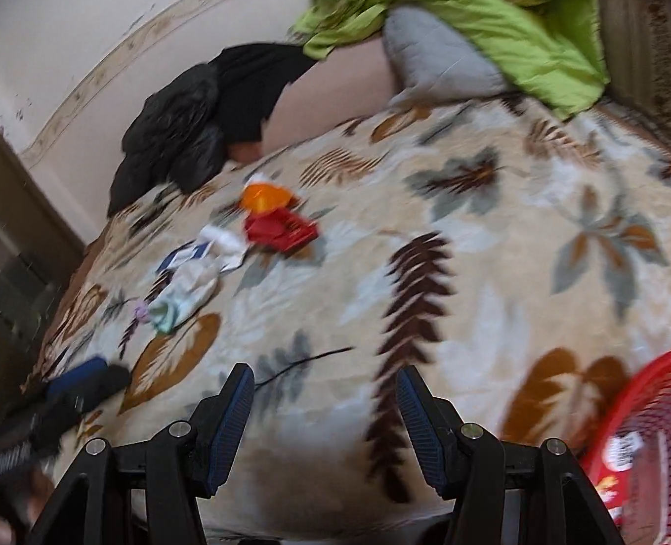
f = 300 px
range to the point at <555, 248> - 21.2 centimetres
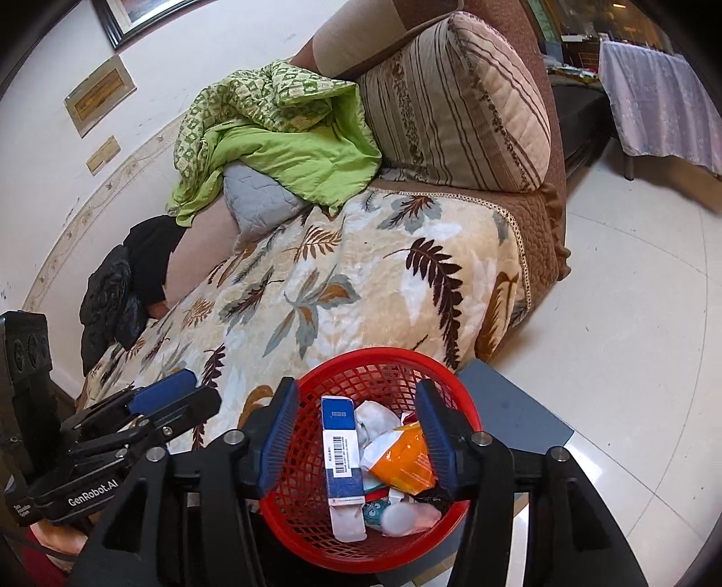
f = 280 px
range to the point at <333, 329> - 33.4 centimetres
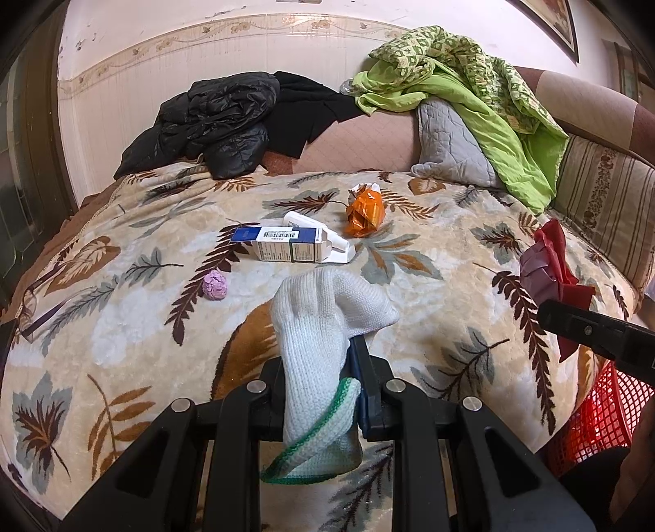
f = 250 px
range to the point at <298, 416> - 6.4 centimetres
